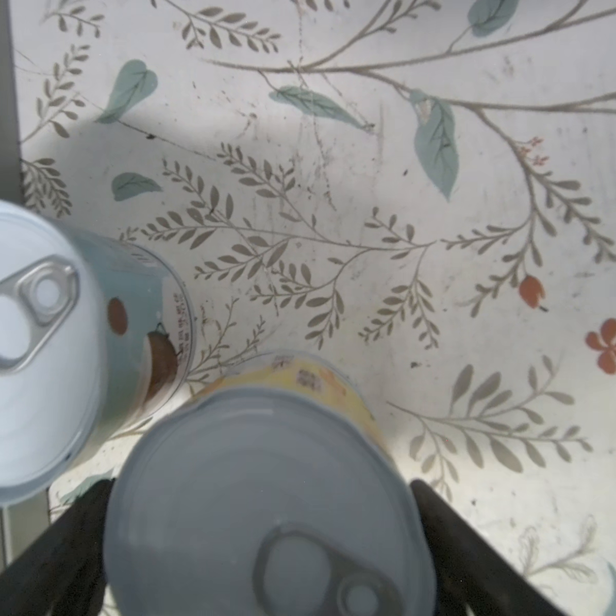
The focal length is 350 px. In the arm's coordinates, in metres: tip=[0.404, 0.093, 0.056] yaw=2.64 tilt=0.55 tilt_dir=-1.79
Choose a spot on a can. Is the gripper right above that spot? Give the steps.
Can: pixel (264, 518)
Spot straight below the gripper: (257, 499)
Error right in the image ≈ 0.005 m
Error up in the image ≈ 0.007 m, after correcting for the viewing angle (in raw pixels, the point is below the landing spot)
Image right, in the arm's axes = (cos(yaw), sin(yaw)) = (cos(2.64), sin(2.64)) = (-0.877, 0.481)
Image up, in the arm's axes = (-sin(yaw), cos(yaw)) = (-0.481, -0.877)
Move = error right * image right + error up * image up = 0.005 * (-0.877, 0.481) + 0.007 * (-0.481, -0.877) = (-0.008, -0.004) m
Goal = tip + move = (0.404, 0.093) + (-0.008, -0.004) = (0.396, 0.089) m
Distance to move = sqrt((-0.008)^2 + (-0.004)^2) = 0.009 m
Lined up (within 0.02 m)? 0.009 < 0.02, so yes
